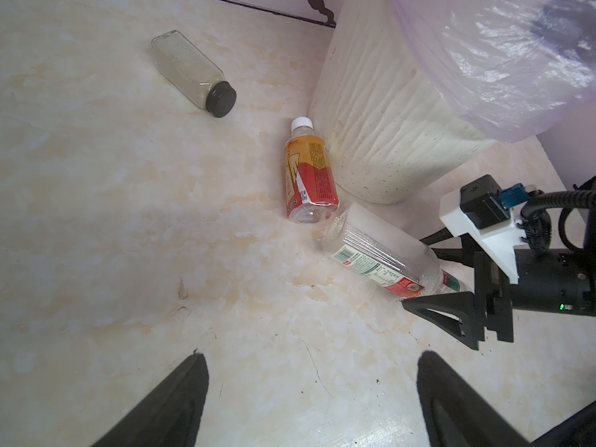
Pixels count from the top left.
1. Exercise: find the lateral displacement from the fingertips to the black lid. [mm] Format: JSON Count right as positive.
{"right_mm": -109}
2. How should I move — left/right, up/down — so the gripper aims at the bottle at (186, 66) (mm)? Format: JSON Count right and down as positive.
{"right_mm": -152, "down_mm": -106}
3. How far forward, along the gripper's axis, is the black lid from the tips of the jaws (mm)? Format: JSON
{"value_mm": 299}
